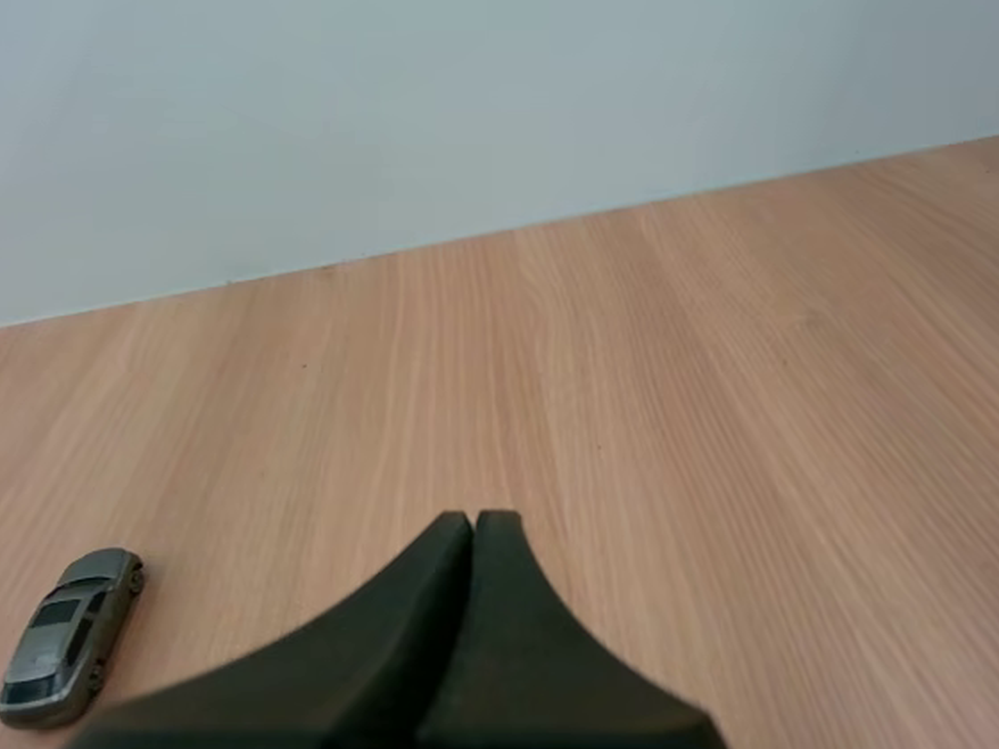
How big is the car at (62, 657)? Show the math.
Real span ~ 6.4 cm
Opposite edges: (35, 726), (107, 550)
Apparent span = sqrt((107 - 35)**2 + (726 - 550)**2) = 190 px
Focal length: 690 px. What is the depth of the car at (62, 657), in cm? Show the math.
Depth = focal length * real span / apparent span = 690 * 6.4 / 190 = 23.2 cm
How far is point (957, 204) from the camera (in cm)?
41.9
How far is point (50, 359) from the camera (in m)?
0.433
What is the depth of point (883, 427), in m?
0.286
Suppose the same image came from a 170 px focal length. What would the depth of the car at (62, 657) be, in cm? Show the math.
Depth = focal length * real span / apparent span = 170 * 6.4 / 190 = 5.7 cm
